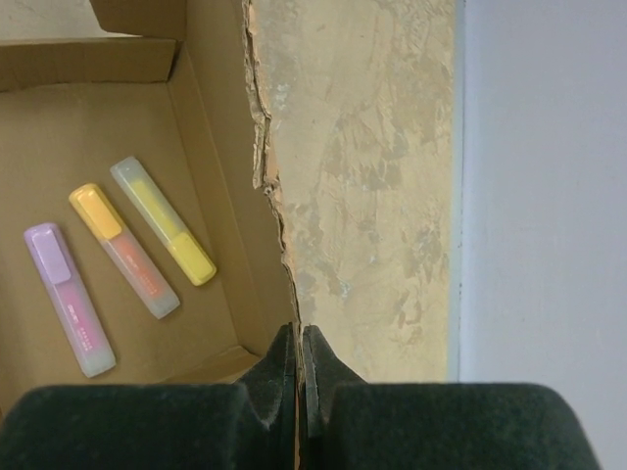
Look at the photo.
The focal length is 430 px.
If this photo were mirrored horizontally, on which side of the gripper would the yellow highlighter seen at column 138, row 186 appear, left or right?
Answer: right
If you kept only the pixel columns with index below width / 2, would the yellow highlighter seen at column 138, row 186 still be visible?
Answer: yes
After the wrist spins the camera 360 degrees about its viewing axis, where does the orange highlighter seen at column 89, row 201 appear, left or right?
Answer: left
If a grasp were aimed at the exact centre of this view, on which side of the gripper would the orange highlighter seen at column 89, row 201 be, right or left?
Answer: left
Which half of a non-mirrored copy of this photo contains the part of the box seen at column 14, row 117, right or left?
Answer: left
